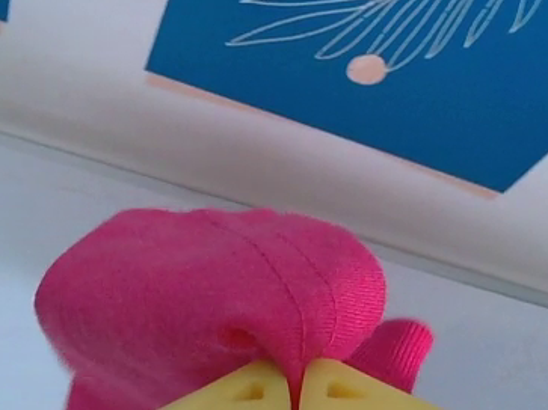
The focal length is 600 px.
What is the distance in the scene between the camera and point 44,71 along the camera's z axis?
0.555 m

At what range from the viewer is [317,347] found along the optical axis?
3.49 inches

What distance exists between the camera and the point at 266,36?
1.696 feet

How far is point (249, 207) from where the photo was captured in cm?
68.9

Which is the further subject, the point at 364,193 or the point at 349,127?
the point at 364,193

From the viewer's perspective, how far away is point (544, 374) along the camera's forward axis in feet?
2.323

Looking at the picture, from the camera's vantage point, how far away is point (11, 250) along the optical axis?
533 millimetres

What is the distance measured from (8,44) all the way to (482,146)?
0.471 meters

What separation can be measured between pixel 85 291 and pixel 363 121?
486mm

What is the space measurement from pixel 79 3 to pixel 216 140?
0.190 m

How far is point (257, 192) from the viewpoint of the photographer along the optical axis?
0.677 meters

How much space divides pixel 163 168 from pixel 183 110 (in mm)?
87

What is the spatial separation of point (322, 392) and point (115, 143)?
577 millimetres

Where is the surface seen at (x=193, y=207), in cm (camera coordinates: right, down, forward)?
(-8.7, 0.2, 64.8)

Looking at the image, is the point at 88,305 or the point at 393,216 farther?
the point at 393,216

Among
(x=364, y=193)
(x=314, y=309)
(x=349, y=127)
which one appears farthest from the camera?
(x=364, y=193)

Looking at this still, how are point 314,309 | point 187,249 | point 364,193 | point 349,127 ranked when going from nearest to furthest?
point 314,309, point 187,249, point 349,127, point 364,193

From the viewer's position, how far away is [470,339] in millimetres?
692

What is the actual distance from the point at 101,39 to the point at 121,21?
0.028 m

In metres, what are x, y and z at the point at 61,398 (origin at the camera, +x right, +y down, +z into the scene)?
(-0.168, 0.153, 0.480)

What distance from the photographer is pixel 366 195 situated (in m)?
0.673

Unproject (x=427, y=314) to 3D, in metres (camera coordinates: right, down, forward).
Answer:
(0.178, 0.126, 0.689)

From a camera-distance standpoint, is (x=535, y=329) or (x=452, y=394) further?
(x=535, y=329)
